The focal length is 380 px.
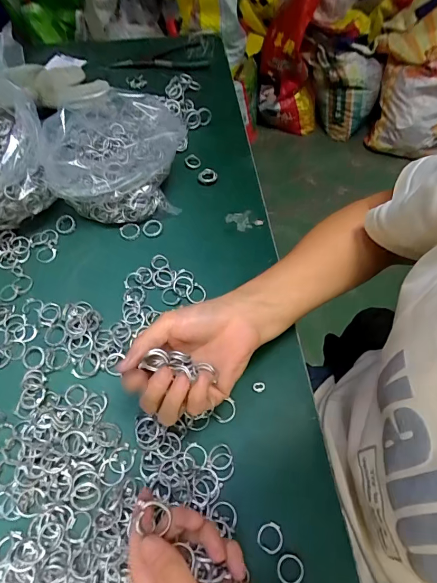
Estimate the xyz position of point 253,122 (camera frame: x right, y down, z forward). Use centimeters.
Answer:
(15.6, -75.0, 167.6)

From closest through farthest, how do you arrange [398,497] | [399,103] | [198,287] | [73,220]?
[398,497] → [198,287] → [73,220] → [399,103]

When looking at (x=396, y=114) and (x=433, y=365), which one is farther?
(x=396, y=114)

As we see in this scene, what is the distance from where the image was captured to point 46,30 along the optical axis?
132.0cm

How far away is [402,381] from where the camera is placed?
24.1 cm

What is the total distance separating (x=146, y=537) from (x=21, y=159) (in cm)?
38.9

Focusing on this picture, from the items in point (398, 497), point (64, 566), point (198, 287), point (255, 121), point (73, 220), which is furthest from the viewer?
point (255, 121)

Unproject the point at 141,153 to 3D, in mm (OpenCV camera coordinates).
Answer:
(-92, -165, 452)

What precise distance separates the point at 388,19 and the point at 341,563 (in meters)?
1.96

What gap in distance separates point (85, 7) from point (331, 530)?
165.2 cm

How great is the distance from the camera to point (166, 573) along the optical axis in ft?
0.71

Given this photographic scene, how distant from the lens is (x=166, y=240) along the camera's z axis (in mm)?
461

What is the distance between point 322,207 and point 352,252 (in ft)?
3.78

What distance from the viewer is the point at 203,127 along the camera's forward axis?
57.0cm

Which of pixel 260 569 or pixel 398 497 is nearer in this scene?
pixel 398 497

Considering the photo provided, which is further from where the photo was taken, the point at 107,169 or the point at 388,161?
the point at 388,161

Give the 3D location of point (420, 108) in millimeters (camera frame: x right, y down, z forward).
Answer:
(791, -715, 1479)

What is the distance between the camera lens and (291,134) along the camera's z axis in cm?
172.2

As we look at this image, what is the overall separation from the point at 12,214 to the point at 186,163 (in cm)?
22.9

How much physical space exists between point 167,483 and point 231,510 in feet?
0.19

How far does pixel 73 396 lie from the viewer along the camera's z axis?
354 mm

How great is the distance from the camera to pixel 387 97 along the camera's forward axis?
1.52 metres

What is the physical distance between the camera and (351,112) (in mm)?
1682
